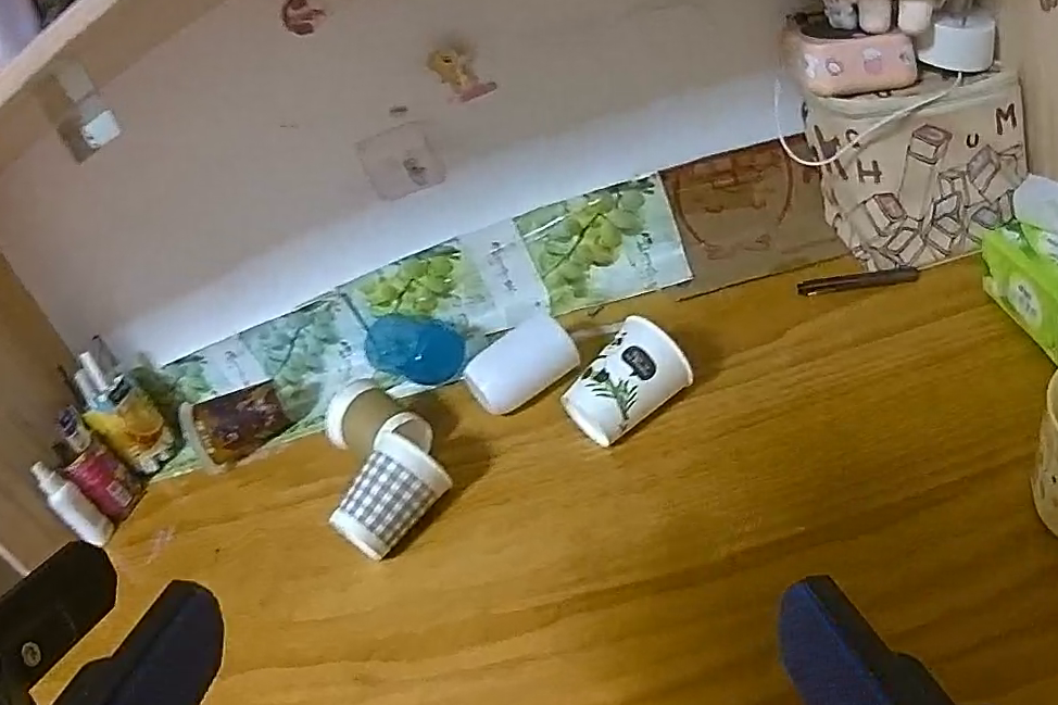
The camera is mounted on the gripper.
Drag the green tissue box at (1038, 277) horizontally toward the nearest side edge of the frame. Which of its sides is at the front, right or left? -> right
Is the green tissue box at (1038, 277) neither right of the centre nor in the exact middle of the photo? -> no
